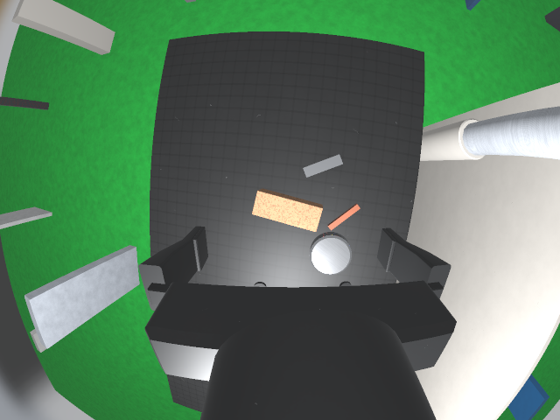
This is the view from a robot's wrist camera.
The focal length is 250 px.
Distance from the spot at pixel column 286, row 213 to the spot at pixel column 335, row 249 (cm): 12
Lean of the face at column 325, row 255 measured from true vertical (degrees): 90
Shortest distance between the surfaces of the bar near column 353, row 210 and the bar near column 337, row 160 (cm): 8
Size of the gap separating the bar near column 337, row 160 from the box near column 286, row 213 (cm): 4
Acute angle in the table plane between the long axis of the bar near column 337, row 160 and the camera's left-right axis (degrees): 22
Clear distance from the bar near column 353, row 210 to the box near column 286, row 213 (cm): 2
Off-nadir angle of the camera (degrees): 13
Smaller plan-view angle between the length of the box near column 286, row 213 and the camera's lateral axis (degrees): 14
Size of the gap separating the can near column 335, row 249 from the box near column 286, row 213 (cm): 2
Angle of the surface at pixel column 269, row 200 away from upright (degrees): 90
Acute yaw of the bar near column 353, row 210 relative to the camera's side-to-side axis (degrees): 39
